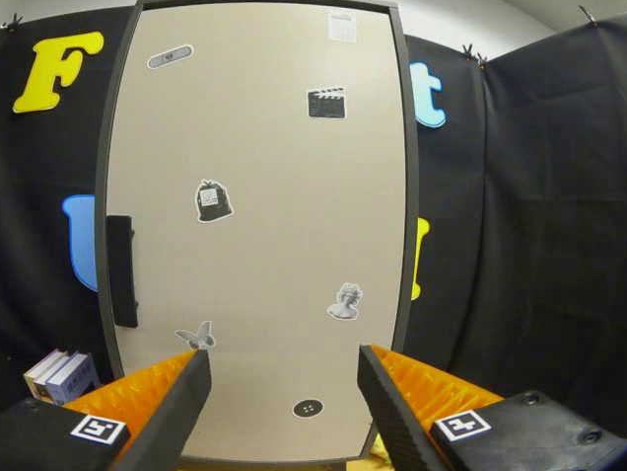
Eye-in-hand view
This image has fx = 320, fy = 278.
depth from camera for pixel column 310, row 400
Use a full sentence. In this image, the depth of pixel column 310, row 400 is roughly 14.8 inches.
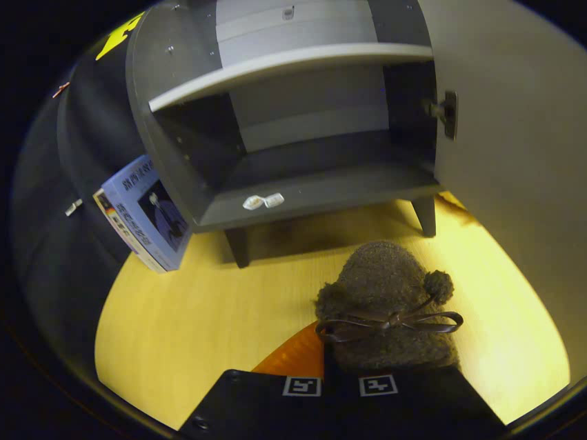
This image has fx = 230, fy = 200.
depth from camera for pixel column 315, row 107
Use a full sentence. In this image, the depth of pixel column 315, row 107 is roughly 7.6 inches.
